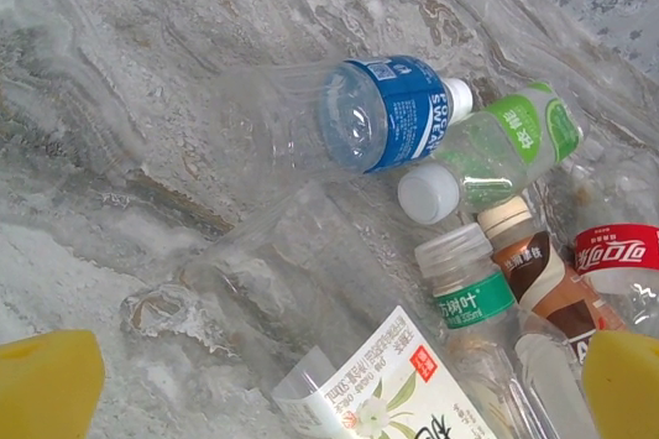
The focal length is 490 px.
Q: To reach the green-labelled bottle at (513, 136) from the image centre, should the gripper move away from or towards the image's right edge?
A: towards
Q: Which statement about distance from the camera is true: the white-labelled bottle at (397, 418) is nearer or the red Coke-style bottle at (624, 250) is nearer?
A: the white-labelled bottle is nearer
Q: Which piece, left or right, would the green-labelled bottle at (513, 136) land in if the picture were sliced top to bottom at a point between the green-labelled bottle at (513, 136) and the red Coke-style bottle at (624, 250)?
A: left
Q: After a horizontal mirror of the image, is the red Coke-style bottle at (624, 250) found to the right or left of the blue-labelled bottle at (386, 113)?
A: left
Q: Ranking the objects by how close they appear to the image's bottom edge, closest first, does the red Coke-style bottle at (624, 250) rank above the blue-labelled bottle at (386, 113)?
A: yes
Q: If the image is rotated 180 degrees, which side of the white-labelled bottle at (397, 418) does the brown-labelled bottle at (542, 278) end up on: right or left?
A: left
